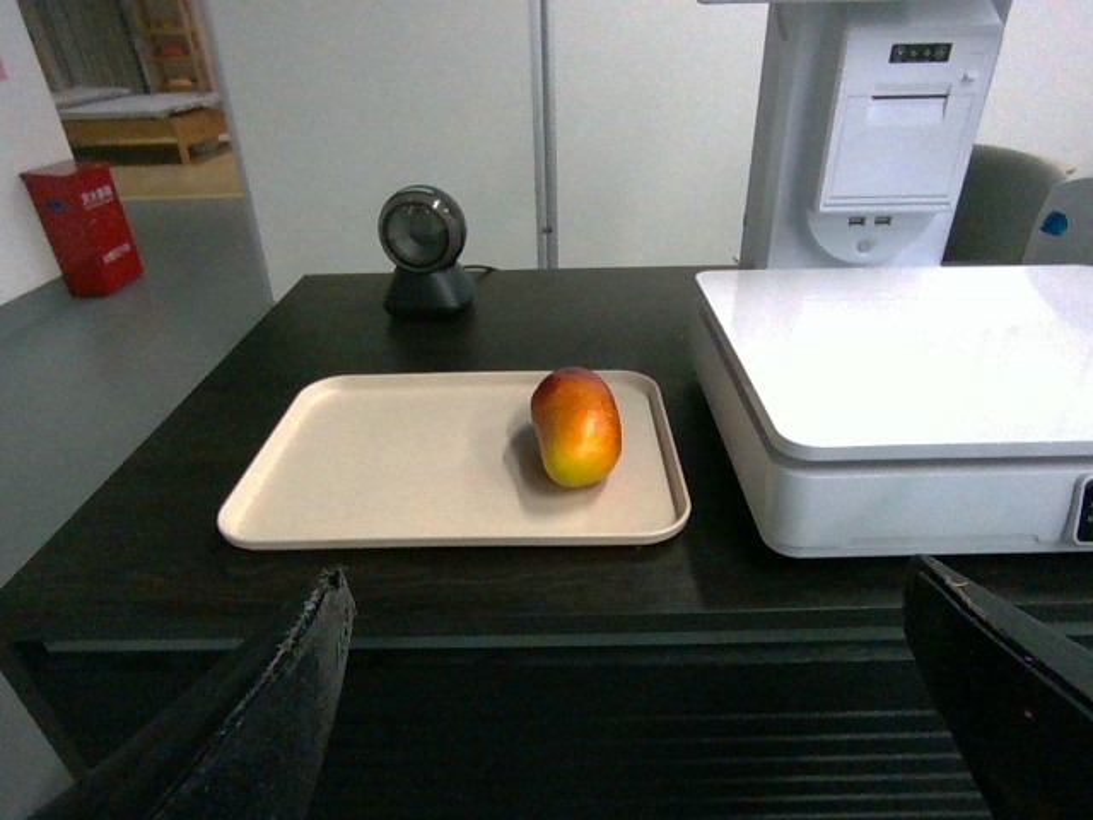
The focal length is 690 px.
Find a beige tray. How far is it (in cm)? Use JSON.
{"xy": [378, 463], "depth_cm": 50.3}
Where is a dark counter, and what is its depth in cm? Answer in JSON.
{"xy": [257, 588], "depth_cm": 40.1}
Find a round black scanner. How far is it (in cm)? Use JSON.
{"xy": [424, 248], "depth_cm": 72.7}
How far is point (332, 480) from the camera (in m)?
0.487
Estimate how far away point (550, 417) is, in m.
0.462
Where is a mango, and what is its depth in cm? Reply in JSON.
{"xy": [574, 427], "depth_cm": 44.8}
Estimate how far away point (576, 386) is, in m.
0.479
